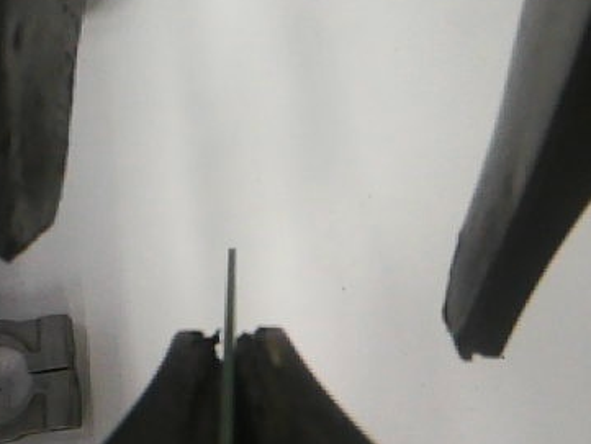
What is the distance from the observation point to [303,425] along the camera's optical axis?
9.3 cm

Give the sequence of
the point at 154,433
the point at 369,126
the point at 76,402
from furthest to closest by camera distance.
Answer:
the point at 369,126 → the point at 76,402 → the point at 154,433

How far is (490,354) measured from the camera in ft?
0.43

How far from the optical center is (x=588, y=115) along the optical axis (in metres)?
0.11

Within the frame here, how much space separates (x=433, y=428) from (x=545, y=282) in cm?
6.8

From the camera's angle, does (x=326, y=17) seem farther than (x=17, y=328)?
Yes

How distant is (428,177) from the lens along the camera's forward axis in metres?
0.31

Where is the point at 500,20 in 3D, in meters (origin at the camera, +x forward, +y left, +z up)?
(0.334, -0.083, 0.082)

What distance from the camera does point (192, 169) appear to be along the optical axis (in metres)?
0.31

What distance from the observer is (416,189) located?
1.011ft

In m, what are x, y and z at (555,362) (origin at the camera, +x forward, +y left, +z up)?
(0.290, -0.089, -0.049)

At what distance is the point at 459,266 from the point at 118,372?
0.564 feet

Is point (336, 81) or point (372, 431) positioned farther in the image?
point (336, 81)

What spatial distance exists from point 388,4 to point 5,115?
24.3 cm

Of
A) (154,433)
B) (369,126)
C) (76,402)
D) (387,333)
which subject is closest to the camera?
(154,433)

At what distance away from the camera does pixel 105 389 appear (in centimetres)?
27.7

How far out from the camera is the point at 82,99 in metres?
0.31

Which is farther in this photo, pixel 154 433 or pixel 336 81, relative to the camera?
pixel 336 81

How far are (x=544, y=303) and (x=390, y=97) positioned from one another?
0.10 metres

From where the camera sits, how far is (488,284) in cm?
12.3

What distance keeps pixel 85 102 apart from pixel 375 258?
0.423 feet

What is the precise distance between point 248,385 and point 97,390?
0.18 m

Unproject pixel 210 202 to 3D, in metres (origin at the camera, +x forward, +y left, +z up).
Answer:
(0.303, 0.032, 0.007)
